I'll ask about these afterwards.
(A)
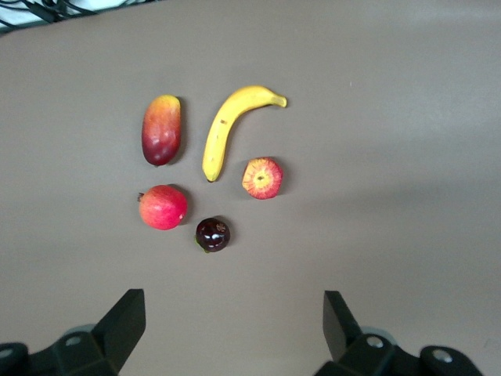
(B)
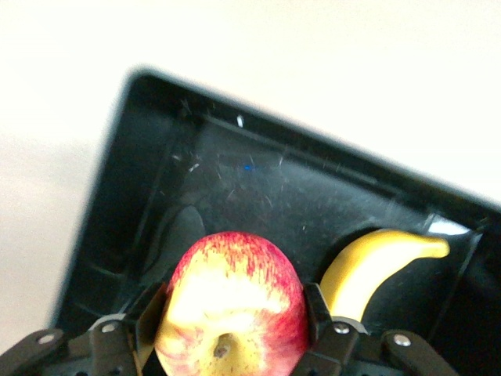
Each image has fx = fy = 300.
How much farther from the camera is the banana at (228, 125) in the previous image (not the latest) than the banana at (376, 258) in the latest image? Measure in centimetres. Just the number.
26.3
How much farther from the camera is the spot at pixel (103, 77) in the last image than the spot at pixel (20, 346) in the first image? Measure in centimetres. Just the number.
16.7
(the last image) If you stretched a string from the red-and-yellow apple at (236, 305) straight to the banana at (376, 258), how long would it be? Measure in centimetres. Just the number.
16.8
